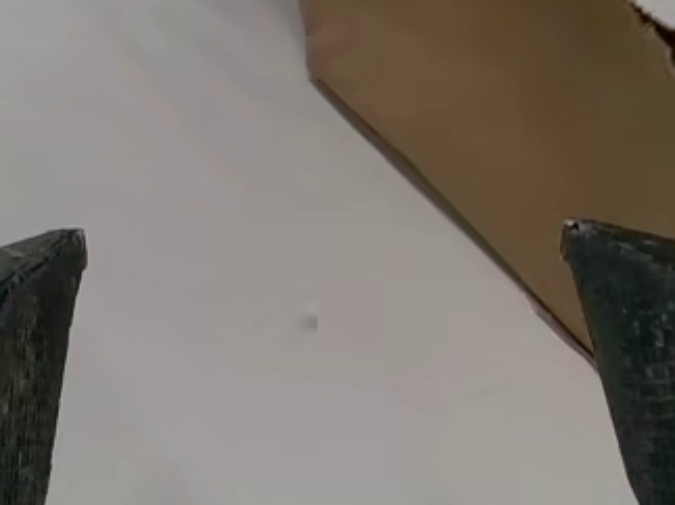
farther from lens, the spot at pixel <611, 291> or the spot at pixel <404, 247> - the spot at pixel <404, 247>
depth to the spot at pixel <291, 53> - 37 cm
estimated depth of the spot at pixel <433, 263> - 30 cm
lens-to-spot at pixel <421, 238> distance - 31 cm
